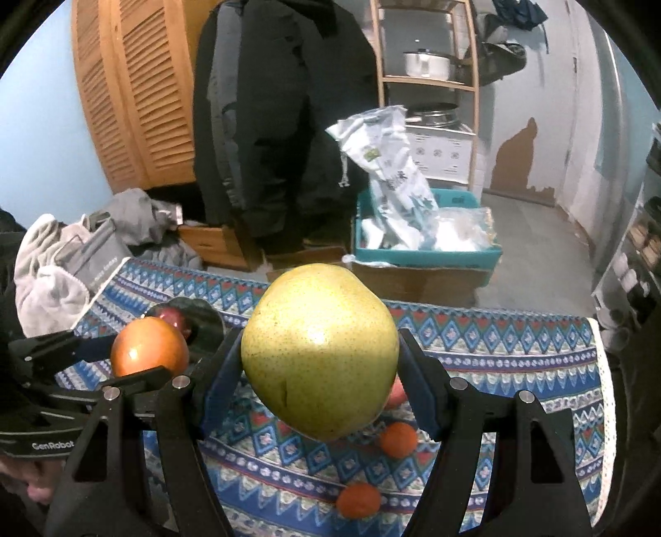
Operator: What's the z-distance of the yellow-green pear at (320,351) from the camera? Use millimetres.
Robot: 82mm or so.
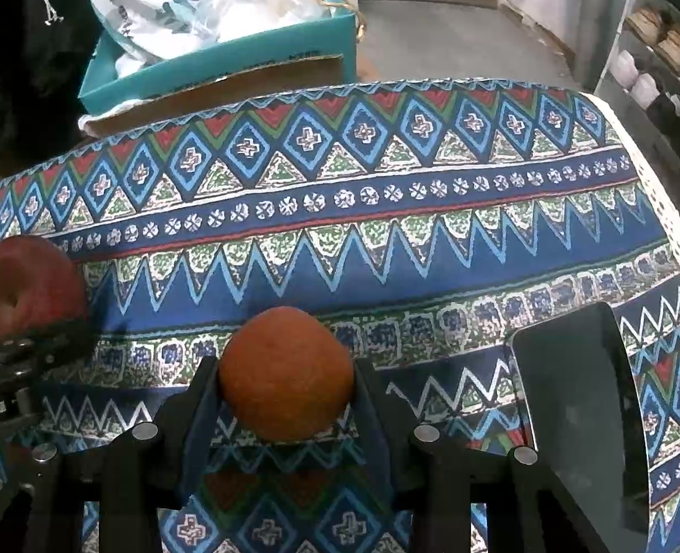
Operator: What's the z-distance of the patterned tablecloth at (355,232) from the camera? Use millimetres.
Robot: 182mm or so.
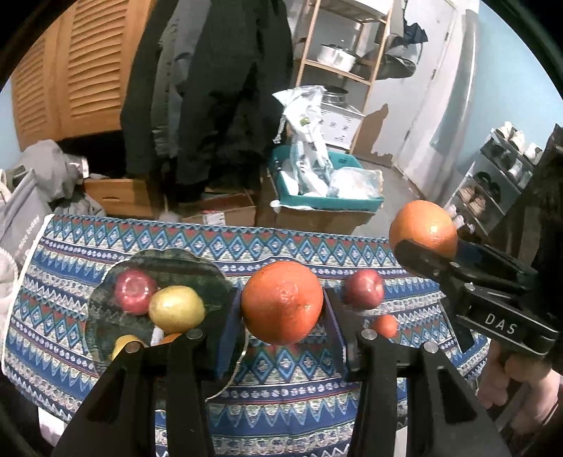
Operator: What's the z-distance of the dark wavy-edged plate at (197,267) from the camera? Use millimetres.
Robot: 330mm or so.
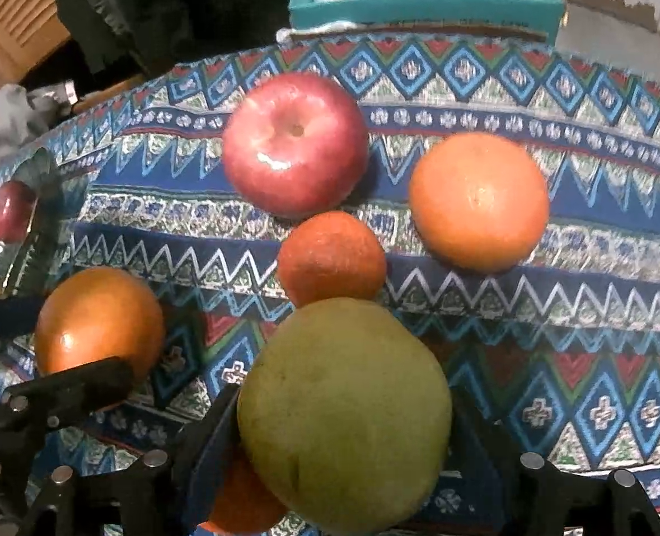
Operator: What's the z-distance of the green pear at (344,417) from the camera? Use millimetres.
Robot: 79mm or so.
